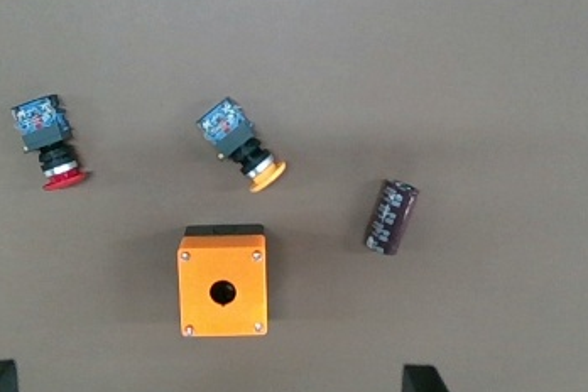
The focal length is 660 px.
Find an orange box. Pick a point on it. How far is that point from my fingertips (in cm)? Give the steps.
Where the fingertips would meet: at (216, 380), depth ≈ 16.4 cm
Orange box: at (218, 257), depth ≈ 53.8 cm
Forward = object depth − fingertip depth = 53.8 − 16.4 = 37.4 cm
Right of the fingertips ≈ -2.2 cm
Down from the fingertips ≈ 3.4 cm
Distance = √(forward² + right² + down²) = √(37.4² + (-2.2)² + 3.4²) = 37.6 cm
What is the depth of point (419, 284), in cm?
60.6
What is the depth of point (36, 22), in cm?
56.0
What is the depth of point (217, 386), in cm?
62.6
